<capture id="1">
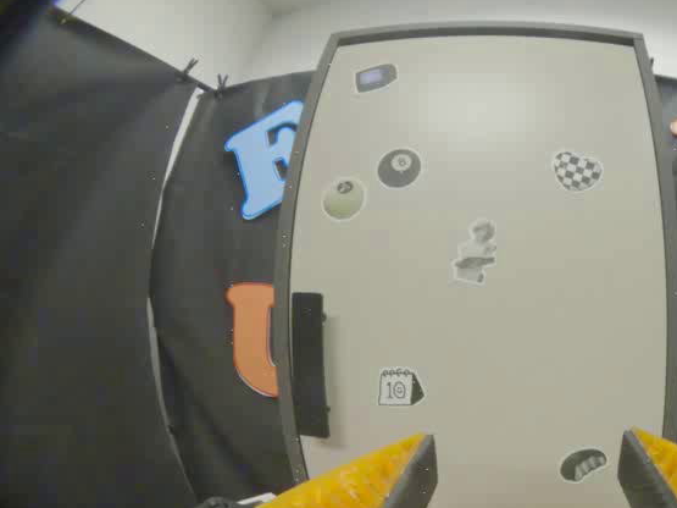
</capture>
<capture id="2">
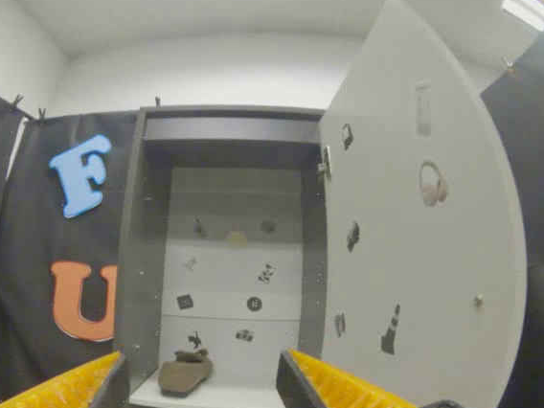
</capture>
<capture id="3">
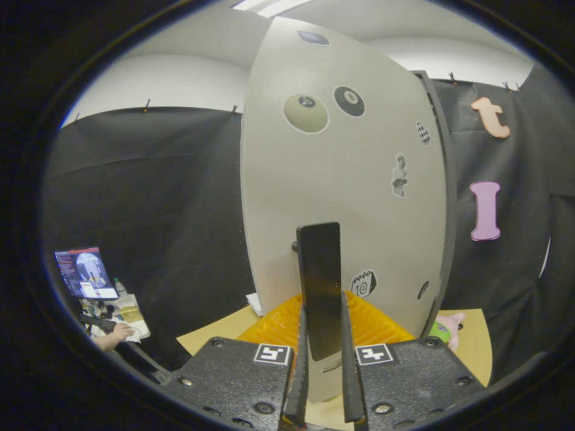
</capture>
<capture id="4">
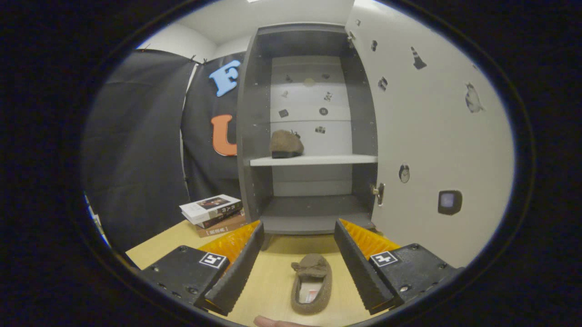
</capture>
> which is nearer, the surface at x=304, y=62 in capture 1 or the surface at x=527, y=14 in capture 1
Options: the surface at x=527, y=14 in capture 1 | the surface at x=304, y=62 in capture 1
the surface at x=527, y=14 in capture 1
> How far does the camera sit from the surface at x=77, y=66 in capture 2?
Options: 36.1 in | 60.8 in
60.8 in
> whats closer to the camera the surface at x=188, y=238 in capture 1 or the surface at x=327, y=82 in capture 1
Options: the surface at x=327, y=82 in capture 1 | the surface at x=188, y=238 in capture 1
the surface at x=327, y=82 in capture 1
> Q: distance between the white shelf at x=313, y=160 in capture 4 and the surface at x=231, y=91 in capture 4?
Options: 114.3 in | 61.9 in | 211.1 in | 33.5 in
33.5 in
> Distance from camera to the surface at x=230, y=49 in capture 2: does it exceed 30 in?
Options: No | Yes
Yes
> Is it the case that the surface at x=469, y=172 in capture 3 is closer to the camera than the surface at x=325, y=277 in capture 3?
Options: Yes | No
No
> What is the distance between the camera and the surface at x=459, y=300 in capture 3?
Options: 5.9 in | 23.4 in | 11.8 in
23.4 in
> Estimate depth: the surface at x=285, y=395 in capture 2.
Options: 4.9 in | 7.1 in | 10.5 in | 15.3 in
4.9 in
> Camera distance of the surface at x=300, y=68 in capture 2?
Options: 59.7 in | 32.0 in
59.7 in
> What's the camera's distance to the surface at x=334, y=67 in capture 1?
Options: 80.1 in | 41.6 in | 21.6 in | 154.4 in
21.6 in
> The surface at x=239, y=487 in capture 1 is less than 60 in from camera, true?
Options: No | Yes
Yes
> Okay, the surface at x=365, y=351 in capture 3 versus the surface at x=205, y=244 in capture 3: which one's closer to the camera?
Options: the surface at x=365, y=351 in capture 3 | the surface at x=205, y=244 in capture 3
the surface at x=365, y=351 in capture 3
